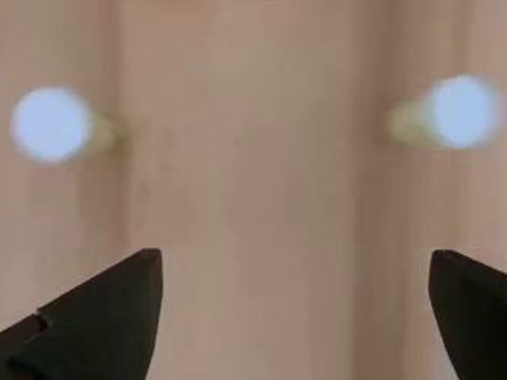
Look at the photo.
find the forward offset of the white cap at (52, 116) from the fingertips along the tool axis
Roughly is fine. approximately 8 cm
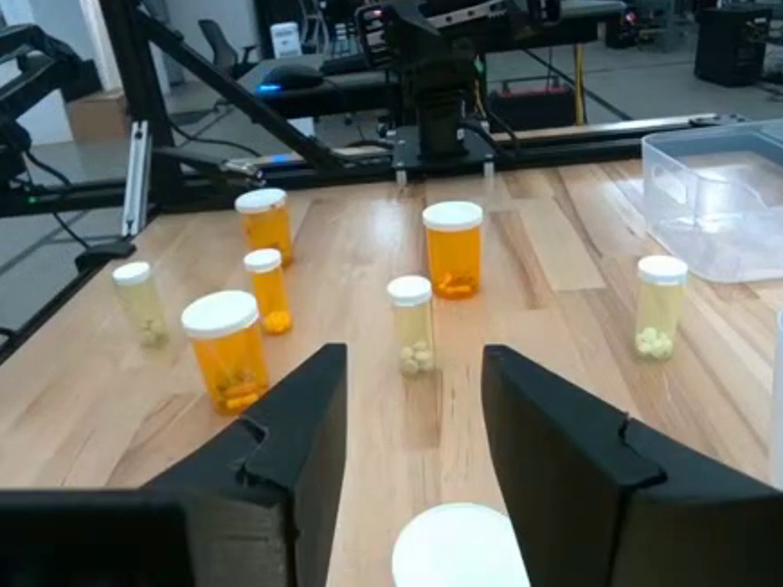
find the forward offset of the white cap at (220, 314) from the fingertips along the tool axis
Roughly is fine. approximately 21 cm
